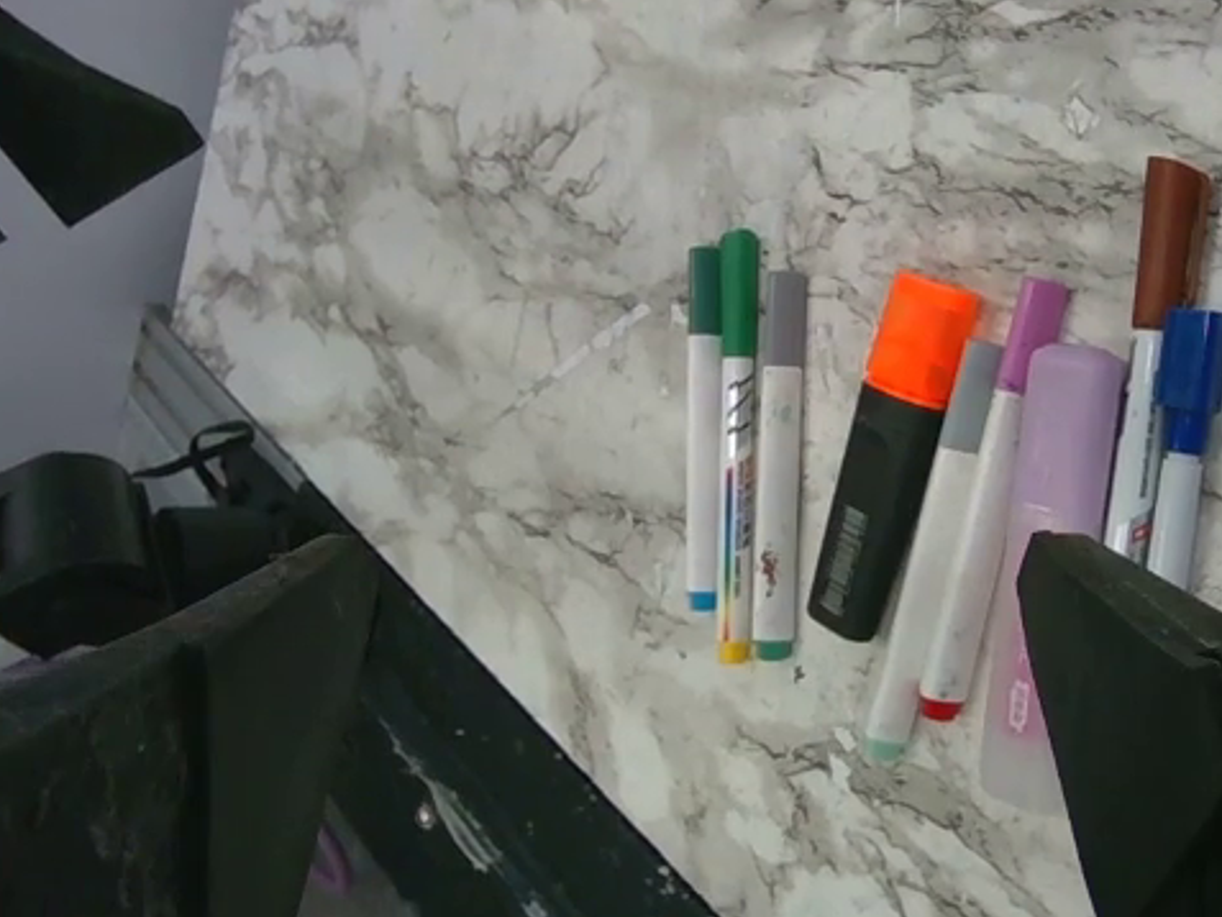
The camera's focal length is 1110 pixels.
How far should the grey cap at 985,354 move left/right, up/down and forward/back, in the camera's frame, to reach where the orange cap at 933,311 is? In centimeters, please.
left by 1.3 cm, up by 1.2 cm, forward by 0.5 cm
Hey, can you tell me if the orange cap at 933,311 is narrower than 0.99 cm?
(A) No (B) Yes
A
